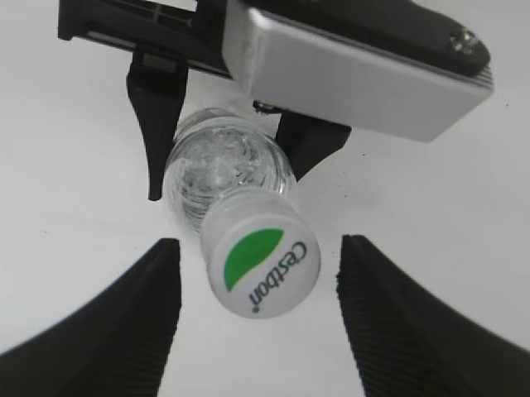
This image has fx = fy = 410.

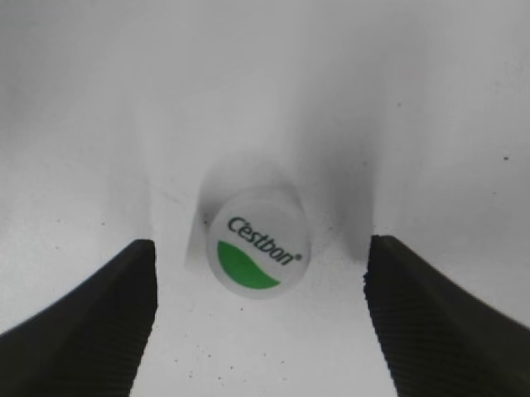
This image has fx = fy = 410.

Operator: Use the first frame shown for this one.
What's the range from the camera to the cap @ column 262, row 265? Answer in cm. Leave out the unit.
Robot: 12
